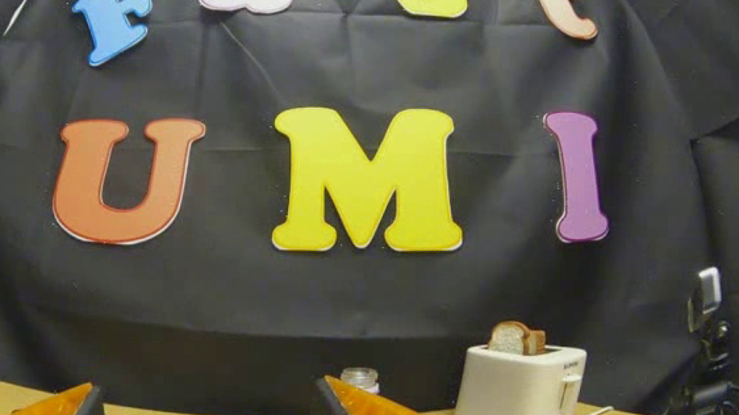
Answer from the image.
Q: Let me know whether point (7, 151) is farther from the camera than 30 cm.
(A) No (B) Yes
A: B
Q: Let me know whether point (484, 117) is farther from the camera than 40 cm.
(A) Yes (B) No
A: A
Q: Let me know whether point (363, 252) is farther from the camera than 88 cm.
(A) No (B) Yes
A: A
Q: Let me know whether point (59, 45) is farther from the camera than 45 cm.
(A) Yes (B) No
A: A
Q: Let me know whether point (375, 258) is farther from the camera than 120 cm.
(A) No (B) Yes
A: A
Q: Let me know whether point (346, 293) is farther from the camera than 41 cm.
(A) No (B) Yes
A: B
